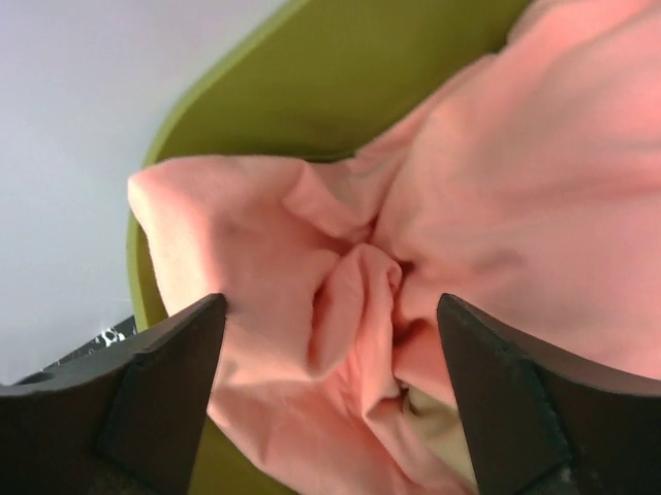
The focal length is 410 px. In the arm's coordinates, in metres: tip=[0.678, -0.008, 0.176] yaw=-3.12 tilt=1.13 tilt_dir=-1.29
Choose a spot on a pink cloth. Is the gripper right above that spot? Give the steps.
Pink cloth: pixel (510, 196)
Spot straight below the gripper: (387, 310)
Offset right in the picture ≈ 0.061 m
Offset up in the picture ≈ 0.048 m
Picture right, in the arm's axes = (cos(yaw), sin(yaw)) = (cos(-3.12), sin(-3.12)) = (-1.000, -0.022)
Picture up, in the arm's axes = (-sin(yaw), cos(yaw)) = (0.022, -1.000)
Move = offset right × picture right + offset up × picture up = 0.061 × (-1.000, -0.022) + 0.048 × (0.022, -1.000) = (-0.060, -0.049) m
Target = tip + move = (0.678, -0.008) + (-0.060, -0.049) = (0.618, -0.057) m
Length of the move = √((-0.060)² + (-0.049)²) = 0.077 m
Lined up (within 0.02 m)? 0.077 ≥ 0.02, so no
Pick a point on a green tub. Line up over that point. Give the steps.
Green tub: pixel (332, 71)
Spot straight below the gripper: (387, 310)
Offset right in the picture ≈ -0.007 m
Offset up in the picture ≈ 0.108 m
Picture right, in the arm's axes = (cos(yaw), sin(yaw)) = (cos(-3.12), sin(-3.12)) = (-1.000, -0.022)
Picture up, in the arm's axes = (-sin(yaw), cos(yaw)) = (0.022, -1.000)
Move = offset right × picture right + offset up × picture up = -0.007 × (-1.000, -0.022) + 0.108 × (0.022, -1.000) = (0.009, -0.108) m
Target = tip + move = (0.678, -0.008) + (0.009, -0.108) = (0.687, -0.116) m
Length of the move = √(0.009² + (-0.108)²) = 0.108 m
Lined up before moving (within 0.02 m)? 0.108 ≥ 0.02, so no
